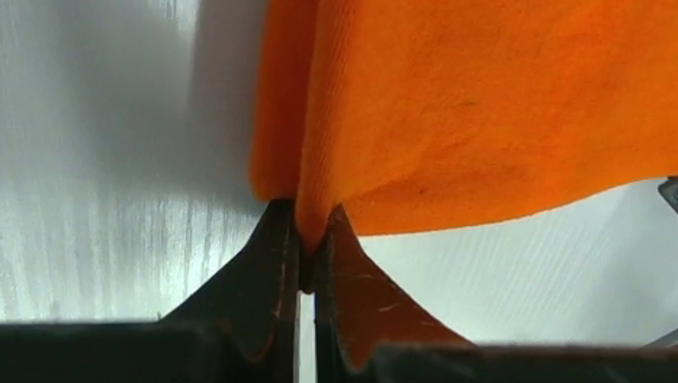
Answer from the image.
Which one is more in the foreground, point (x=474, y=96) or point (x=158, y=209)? point (x=158, y=209)
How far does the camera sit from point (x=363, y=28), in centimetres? 11.8 centimeters
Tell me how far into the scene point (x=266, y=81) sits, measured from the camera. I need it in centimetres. 12.3 centimeters
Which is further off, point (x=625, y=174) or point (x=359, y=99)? point (x=625, y=174)
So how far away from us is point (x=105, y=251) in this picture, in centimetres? 13.2 centimeters
